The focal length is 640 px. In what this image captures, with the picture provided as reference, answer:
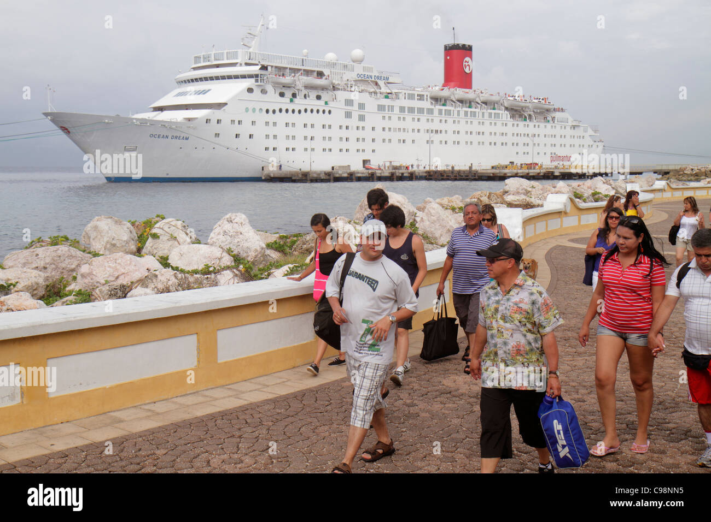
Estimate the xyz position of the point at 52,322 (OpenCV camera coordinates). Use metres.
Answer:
(-2.06, 0.42, 4.33)

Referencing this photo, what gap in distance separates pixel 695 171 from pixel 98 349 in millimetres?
83024

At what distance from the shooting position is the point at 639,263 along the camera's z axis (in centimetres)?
407

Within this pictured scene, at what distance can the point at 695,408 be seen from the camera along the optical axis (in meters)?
4.96

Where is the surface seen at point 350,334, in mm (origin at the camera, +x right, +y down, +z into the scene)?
(-33, 469, 4020)

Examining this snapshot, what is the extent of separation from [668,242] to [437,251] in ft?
34.1

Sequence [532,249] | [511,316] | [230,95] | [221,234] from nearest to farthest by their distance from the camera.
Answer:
1. [511,316]
2. [221,234]
3. [532,249]
4. [230,95]

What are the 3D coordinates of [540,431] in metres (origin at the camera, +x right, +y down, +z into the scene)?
(1.06, 0.98, 3.65)

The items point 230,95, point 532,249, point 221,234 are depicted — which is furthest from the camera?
point 230,95

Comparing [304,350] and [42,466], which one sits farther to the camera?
[304,350]

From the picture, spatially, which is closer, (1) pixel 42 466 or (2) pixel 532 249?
(1) pixel 42 466

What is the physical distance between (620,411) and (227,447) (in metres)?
2.98

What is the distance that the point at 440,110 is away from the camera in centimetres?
7850

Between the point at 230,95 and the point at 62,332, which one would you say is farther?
the point at 230,95

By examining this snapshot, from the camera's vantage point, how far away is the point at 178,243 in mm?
13102

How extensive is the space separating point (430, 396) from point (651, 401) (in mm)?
1773

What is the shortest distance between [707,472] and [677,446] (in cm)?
43

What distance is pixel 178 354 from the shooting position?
5156 mm

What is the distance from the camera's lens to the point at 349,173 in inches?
2758

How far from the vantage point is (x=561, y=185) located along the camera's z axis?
30172mm

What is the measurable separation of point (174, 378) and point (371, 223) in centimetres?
229

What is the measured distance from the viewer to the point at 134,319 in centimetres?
480

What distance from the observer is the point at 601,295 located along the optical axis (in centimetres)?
438
